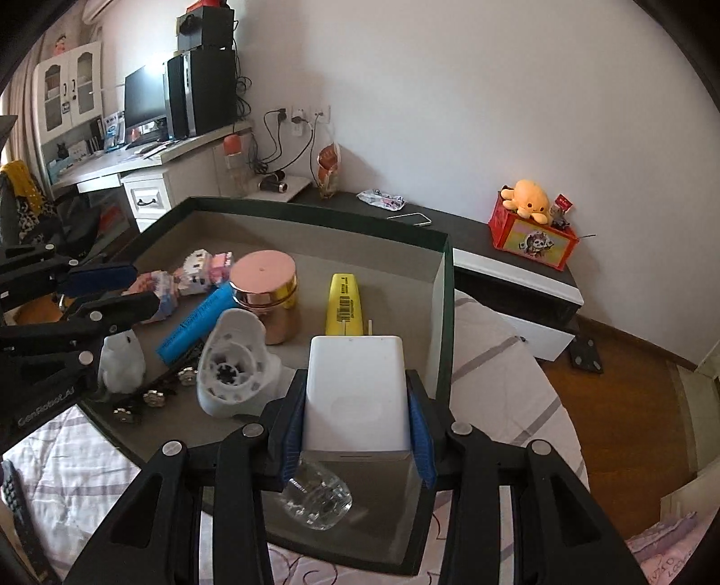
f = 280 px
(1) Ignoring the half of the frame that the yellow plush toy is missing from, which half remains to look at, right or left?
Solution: Right
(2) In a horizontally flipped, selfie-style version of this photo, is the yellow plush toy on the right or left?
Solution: Left
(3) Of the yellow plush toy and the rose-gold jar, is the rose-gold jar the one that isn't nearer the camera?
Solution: No
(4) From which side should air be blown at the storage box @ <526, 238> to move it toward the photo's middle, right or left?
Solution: Right
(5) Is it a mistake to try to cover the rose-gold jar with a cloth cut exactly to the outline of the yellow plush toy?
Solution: No
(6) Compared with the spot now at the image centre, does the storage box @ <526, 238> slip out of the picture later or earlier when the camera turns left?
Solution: Earlier
